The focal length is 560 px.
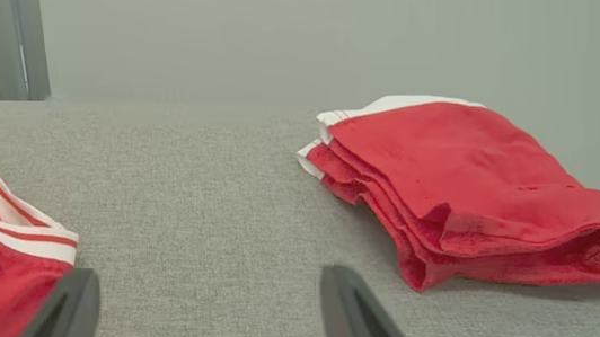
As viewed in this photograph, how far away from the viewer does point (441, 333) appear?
0.278m

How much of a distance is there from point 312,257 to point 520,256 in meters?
0.105

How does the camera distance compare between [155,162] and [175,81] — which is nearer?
[155,162]

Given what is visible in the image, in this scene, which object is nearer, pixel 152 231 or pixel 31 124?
pixel 152 231

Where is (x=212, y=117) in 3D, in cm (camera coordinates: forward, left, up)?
(44.4, 7.0, 4.0)

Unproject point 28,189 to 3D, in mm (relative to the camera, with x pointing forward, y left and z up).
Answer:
(310, 161, -11)

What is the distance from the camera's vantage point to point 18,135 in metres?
0.368

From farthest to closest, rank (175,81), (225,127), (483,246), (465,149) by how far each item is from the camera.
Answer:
1. (175,81)
2. (225,127)
3. (465,149)
4. (483,246)

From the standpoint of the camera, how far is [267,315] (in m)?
0.262

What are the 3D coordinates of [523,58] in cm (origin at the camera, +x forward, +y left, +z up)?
(86.6, -30.3, 14.9)

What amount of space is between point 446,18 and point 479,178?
519 millimetres

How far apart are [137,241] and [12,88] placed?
1.723 feet

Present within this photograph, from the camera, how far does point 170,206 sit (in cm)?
32.1

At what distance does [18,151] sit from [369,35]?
1.779ft

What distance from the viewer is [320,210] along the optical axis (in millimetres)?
348

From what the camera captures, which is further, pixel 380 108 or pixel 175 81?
pixel 175 81

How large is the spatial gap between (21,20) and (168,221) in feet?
1.629

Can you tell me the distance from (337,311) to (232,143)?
0.314 metres

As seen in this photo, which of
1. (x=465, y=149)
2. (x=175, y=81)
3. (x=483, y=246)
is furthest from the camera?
(x=175, y=81)

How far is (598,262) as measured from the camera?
1.033 ft

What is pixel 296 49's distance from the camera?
77.3 cm

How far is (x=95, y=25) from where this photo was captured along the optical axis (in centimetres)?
69.2

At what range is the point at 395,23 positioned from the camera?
31.09 inches
